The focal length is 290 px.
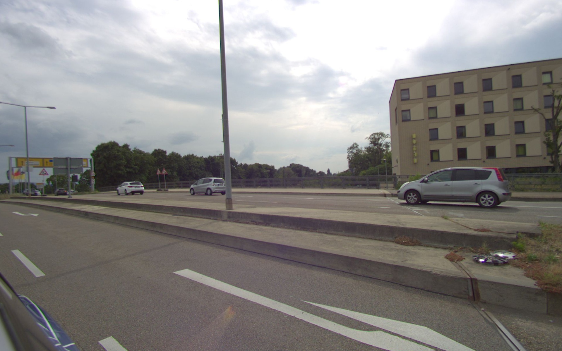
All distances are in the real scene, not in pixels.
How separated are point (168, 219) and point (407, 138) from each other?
36641mm

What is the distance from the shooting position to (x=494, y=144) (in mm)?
36082

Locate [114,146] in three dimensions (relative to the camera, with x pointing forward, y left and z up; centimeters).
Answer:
(7030, 3911, 655)

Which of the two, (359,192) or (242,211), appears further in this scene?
(359,192)

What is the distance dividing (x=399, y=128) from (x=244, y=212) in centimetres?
3609

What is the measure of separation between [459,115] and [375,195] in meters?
26.5

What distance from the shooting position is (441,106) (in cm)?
3782

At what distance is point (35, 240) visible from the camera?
799 cm

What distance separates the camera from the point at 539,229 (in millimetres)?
4713

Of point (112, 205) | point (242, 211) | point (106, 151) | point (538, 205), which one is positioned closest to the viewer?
point (242, 211)

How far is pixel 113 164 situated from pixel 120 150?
155 inches

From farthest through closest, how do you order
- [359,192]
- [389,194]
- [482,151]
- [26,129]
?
[482,151] → [26,129] → [359,192] → [389,194]

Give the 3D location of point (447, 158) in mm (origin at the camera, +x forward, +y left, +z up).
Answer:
(37565, -21940, 1936)

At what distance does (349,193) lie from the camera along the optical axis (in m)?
20.0

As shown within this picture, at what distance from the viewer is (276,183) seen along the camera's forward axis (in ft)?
99.6

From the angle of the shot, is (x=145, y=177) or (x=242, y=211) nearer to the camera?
(x=242, y=211)

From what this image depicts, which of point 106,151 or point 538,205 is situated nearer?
point 538,205

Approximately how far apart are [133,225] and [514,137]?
4270 cm

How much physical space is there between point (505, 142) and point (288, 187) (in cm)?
2806

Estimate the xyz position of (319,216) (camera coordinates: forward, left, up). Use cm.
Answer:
(708, -103, -99)

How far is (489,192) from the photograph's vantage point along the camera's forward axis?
10.5m

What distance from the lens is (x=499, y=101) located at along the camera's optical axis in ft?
118

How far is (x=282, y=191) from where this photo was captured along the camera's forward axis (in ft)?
86.7
